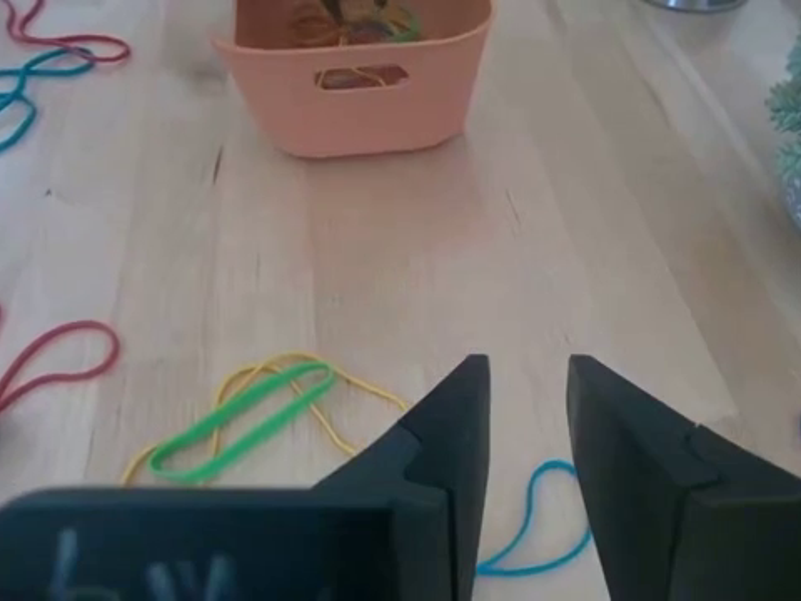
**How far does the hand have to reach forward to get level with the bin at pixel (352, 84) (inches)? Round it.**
8 in.

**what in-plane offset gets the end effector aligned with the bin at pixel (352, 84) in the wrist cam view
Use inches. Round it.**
3 in to the left and 2 in up.

